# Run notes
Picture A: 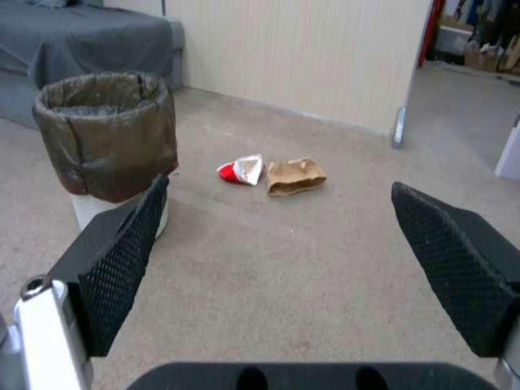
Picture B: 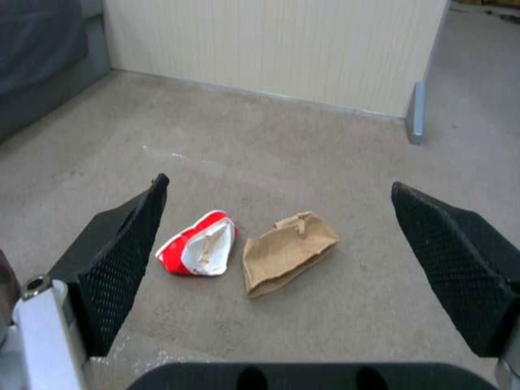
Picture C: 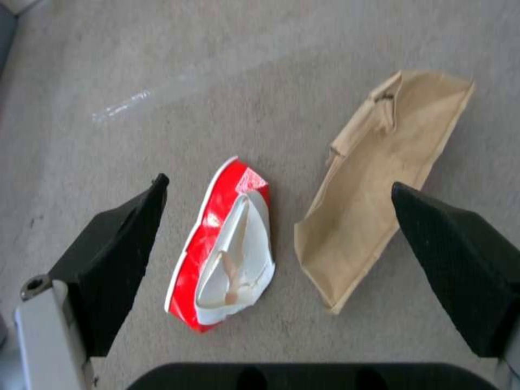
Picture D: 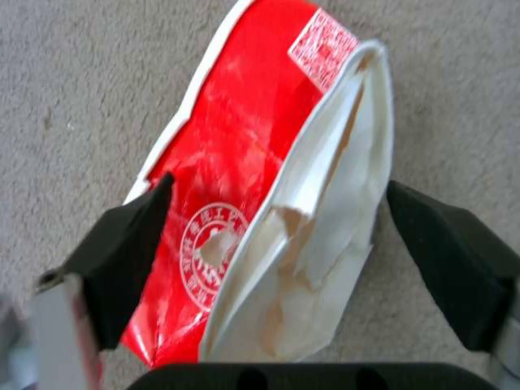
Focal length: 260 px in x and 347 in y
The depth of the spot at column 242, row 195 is 12.1 cm.
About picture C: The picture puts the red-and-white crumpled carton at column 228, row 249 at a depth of 27.0 cm.
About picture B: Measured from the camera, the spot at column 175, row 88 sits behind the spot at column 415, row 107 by 16.1 cm.
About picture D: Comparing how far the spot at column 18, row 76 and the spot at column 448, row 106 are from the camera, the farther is the spot at column 18, row 76.
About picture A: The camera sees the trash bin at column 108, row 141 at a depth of 48.3 cm.
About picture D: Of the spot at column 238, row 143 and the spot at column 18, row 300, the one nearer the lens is the spot at column 238, row 143.
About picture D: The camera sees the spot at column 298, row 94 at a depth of 12.5 cm.
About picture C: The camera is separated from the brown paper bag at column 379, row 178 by 24.9 cm.
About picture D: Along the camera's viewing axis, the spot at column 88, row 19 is 16.8 cm out.
